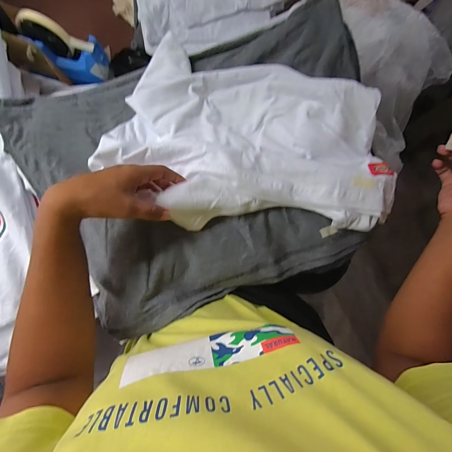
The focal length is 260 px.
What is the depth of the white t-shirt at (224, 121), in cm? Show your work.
Edges: (102, 136), (391, 209)
Real span ≈ 42.3 cm
Apparent span = √((391 − 102)² + (209 − 136)²) = 298 px
Distance = focal length × real span / apparent span = 260 × 42.3 / 298 = 36.9 cm
